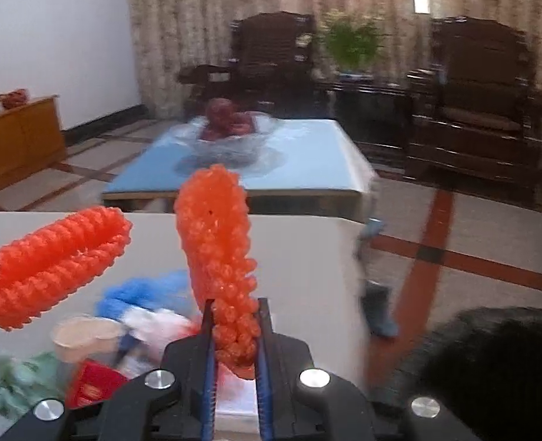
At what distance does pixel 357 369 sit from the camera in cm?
33.9

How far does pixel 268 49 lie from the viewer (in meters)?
2.70

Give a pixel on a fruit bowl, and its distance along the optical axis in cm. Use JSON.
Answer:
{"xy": [229, 134], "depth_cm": 82.3}

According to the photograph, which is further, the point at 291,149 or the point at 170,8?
the point at 170,8

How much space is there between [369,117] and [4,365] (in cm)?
240.3

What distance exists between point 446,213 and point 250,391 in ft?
5.33

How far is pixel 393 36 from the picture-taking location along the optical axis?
236.5 centimetres

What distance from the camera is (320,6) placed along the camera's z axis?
2506 millimetres

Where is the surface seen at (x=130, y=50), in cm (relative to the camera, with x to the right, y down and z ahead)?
(-158.8, -197.8, 362.5)

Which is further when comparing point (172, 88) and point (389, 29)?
point (172, 88)

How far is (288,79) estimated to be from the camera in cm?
236.4

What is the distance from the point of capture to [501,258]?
1.29 metres

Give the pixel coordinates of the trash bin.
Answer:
[529,411]

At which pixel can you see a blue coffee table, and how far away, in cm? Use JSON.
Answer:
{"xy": [293, 163], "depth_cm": 84.6}

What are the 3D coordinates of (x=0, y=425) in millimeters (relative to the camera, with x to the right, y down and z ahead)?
(-268, 213, 246)

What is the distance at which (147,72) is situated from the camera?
3719 millimetres

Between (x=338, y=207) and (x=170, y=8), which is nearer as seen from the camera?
(x=338, y=207)

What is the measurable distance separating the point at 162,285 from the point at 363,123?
2256mm

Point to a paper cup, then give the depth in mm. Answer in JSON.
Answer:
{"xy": [86, 334], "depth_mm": 271}

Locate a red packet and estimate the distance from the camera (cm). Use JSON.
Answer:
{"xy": [95, 385], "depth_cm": 25.7}

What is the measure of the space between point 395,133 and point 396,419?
2.31m

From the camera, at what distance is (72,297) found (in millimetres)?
437
